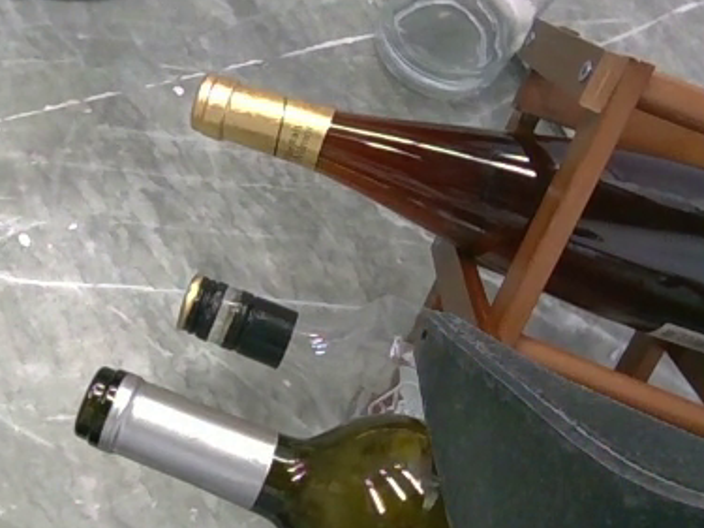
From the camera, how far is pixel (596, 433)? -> Around 9.5 cm.
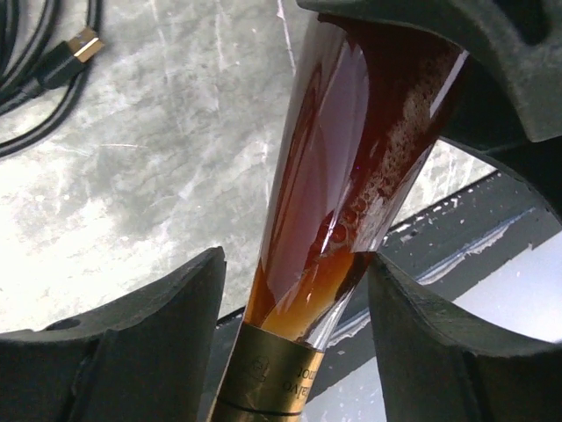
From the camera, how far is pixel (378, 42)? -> Around 12.1 cm.
